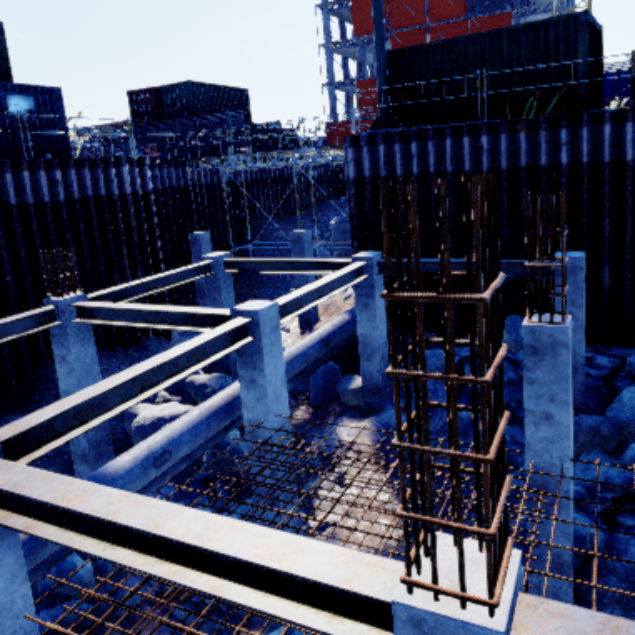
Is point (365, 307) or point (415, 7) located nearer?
point (365, 307)

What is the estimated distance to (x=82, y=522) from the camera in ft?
15.8

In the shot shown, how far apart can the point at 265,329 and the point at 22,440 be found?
419cm

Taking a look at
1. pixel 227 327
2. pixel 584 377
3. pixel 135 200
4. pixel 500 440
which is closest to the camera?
pixel 500 440

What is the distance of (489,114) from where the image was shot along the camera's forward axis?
14.5m

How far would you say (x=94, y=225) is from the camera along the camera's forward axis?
17762 millimetres

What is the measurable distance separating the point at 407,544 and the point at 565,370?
5040mm

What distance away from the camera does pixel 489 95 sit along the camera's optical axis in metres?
14.4

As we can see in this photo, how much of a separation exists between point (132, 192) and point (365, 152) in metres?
8.79

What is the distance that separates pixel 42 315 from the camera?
1178cm

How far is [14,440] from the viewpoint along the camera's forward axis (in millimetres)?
6183

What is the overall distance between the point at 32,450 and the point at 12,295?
434 inches

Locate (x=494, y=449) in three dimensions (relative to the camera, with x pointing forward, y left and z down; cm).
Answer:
(266, -88, 64)

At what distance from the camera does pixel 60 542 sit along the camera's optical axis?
189 inches

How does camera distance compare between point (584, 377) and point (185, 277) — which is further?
point (185, 277)

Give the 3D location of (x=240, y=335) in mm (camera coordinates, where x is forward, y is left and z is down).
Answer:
(9451, 1283, 258)

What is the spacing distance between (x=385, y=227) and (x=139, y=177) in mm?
18669

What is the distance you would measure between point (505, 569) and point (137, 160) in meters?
19.2

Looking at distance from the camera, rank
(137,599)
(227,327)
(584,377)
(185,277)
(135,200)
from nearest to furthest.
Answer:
(227,327)
(137,599)
(584,377)
(185,277)
(135,200)

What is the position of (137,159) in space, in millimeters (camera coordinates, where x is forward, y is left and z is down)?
(19235, 6396, -5779)

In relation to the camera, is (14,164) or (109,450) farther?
(14,164)

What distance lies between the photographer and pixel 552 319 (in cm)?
705

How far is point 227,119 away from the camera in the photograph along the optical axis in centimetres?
3107
